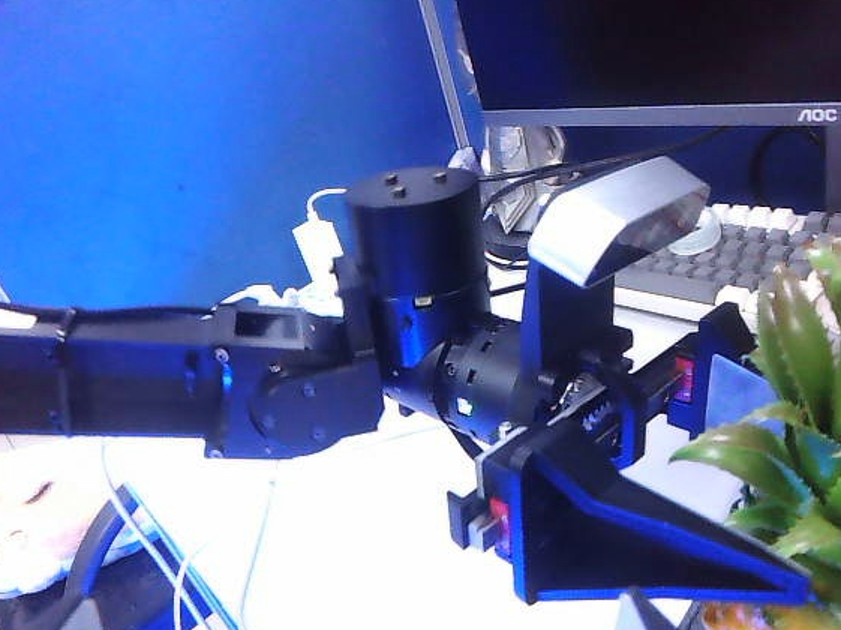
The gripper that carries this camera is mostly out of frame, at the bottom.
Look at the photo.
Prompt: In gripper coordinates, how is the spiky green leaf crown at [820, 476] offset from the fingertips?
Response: Right 13.1 centimetres, down 6.7 centimetres, forward 9.9 centimetres.

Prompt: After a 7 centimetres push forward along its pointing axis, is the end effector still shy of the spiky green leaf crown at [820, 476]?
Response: Yes.

